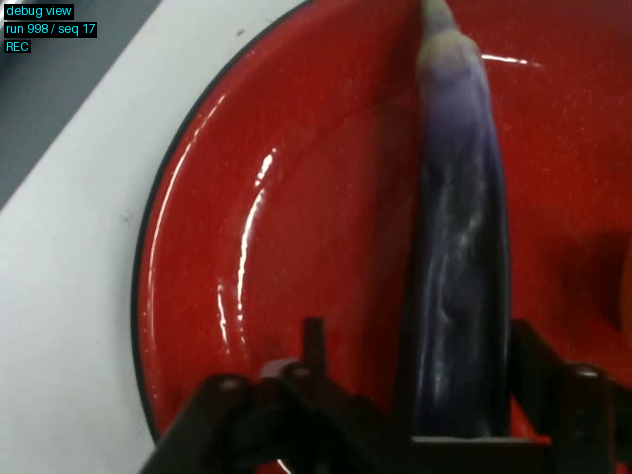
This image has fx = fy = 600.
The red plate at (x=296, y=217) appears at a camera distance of 23.6 cm.
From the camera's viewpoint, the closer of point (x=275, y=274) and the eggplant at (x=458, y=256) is the eggplant at (x=458, y=256).
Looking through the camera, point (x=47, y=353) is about 23.8 cm away.
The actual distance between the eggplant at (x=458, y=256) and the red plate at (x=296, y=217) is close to 7.4 cm.
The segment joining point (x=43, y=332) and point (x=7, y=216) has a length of 5.2 cm.
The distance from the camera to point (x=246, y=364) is 22.5 cm.
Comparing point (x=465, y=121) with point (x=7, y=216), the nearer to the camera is point (x=465, y=121).
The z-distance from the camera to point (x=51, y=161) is 25.4 cm.
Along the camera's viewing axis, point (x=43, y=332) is 24.0 cm out.
